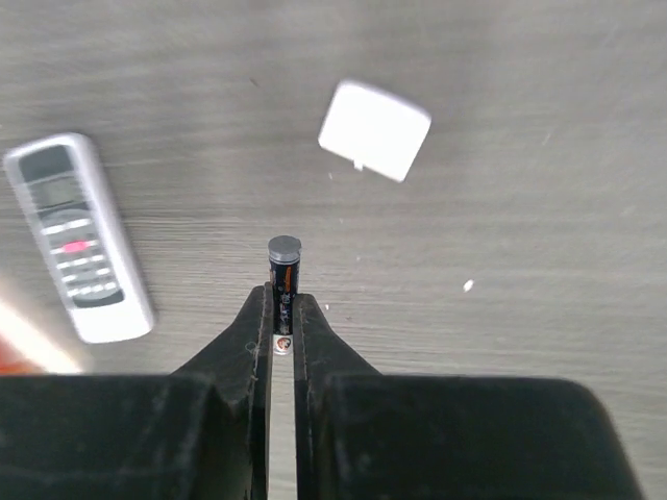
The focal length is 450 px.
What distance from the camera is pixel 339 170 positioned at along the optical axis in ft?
0.81

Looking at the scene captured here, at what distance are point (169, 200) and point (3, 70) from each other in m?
0.13

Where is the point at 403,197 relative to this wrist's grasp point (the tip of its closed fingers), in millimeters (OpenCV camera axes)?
(54, -45, 97)

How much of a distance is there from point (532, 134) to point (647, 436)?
186 mm

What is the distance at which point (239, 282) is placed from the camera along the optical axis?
27.6 cm

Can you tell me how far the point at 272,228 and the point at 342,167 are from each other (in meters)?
0.05

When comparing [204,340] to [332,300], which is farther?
[204,340]

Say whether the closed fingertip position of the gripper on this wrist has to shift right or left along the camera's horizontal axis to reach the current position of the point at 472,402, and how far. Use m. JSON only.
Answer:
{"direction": "right", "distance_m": 0.027}

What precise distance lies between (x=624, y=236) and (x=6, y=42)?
0.36 m

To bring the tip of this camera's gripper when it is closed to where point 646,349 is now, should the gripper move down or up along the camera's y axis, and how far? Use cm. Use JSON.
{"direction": "down", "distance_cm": 3.6}

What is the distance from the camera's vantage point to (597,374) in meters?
0.26

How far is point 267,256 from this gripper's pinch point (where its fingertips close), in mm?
123

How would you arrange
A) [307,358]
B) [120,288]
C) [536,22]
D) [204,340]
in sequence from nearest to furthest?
[307,358] < [536,22] < [120,288] < [204,340]

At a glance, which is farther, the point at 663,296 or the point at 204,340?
the point at 204,340

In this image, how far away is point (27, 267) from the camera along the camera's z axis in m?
0.30

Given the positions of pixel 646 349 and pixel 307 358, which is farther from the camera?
pixel 646 349

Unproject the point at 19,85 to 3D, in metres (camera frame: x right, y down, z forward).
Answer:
(-0.192, -0.100, 0.257)

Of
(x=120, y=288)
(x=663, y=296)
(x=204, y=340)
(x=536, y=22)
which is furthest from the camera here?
(x=204, y=340)

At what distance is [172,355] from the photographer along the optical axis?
0.30 meters

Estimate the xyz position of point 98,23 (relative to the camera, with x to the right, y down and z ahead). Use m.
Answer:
(-0.131, -0.127, 0.239)

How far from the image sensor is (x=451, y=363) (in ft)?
0.89

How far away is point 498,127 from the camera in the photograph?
0.749ft

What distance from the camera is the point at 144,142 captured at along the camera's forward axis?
257 mm

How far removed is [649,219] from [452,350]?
0.387ft

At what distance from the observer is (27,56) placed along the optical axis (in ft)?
0.82

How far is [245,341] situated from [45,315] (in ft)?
0.94

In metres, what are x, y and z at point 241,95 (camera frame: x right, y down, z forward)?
(-0.050, -0.084, 0.241)
